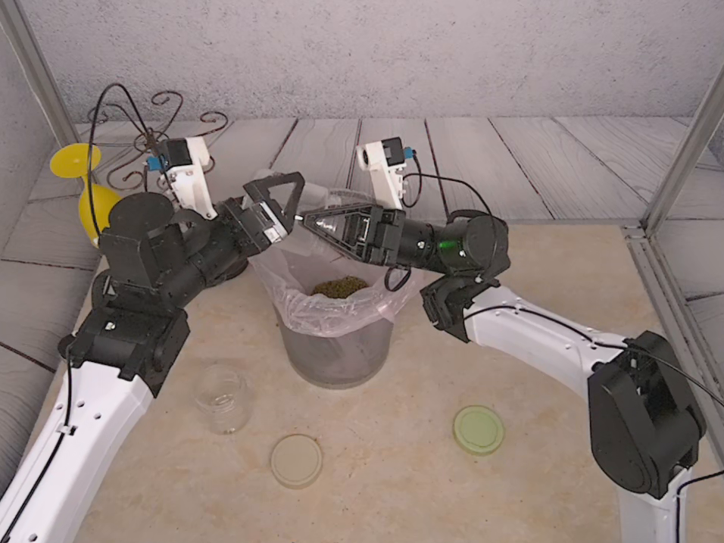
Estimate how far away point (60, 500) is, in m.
0.420
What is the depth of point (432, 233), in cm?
67.9
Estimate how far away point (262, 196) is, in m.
0.575
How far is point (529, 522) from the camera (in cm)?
83.9
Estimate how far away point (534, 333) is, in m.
0.598
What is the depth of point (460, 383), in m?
0.989
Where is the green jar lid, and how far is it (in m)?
(476, 428), 0.926 m
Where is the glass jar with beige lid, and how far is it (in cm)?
(225, 406), 86.7 cm
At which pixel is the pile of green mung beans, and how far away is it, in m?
(348, 285), 1.028 m
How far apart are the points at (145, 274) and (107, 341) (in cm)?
6.8
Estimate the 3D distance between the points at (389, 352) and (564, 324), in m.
0.469
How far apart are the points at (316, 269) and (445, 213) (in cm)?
40.4
